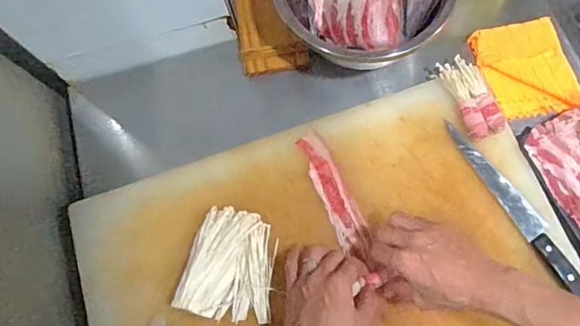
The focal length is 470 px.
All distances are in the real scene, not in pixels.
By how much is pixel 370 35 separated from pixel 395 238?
11.22 inches

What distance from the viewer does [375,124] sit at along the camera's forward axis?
0.64 metres

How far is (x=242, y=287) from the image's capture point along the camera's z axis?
597 millimetres

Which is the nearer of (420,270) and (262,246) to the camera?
(420,270)

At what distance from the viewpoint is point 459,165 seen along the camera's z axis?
0.61m

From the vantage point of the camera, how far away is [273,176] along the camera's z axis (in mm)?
633

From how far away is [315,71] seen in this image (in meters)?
0.71

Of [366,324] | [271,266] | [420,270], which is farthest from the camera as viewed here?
[271,266]

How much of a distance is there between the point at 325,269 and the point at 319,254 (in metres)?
0.03

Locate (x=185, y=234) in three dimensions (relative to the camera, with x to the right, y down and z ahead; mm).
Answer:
(-128, 89, 634)

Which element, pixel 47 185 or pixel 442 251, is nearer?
pixel 442 251

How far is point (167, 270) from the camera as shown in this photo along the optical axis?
62.8cm

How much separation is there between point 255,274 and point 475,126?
34.8 centimetres

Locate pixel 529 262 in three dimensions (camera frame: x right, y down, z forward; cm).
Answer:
(30.1, 12.5, 56.1)

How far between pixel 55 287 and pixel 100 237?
0.07 meters

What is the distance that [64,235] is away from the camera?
661 mm

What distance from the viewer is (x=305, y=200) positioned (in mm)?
621

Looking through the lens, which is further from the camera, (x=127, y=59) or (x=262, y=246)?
(x=127, y=59)

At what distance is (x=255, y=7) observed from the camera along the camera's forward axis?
0.73 metres

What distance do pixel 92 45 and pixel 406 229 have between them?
480mm

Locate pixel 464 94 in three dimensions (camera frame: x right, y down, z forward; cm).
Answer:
(24.6, -9.6, 62.0)

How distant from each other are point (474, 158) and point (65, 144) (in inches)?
22.61

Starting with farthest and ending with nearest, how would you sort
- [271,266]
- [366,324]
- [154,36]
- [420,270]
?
[154,36] > [271,266] > [366,324] > [420,270]
